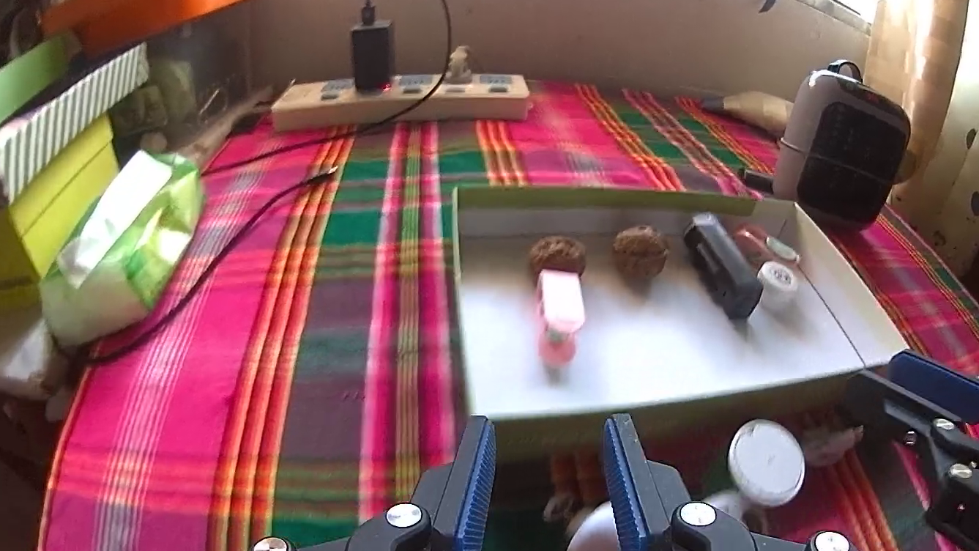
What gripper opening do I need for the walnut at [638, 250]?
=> 0.030 meters
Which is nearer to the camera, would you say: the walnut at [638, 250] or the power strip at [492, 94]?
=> the walnut
